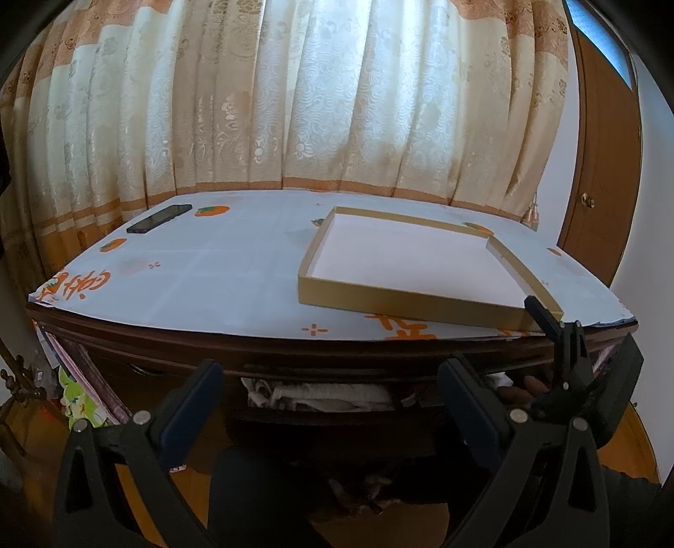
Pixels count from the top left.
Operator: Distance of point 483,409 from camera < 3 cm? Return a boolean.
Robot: False
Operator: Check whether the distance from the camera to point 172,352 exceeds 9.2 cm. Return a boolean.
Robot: True
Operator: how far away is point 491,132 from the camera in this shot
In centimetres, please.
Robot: 53.4 cm
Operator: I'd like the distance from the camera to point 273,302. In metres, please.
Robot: 0.239 m
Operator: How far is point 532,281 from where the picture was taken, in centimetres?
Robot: 27.4 cm
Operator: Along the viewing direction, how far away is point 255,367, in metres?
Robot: 0.201 m
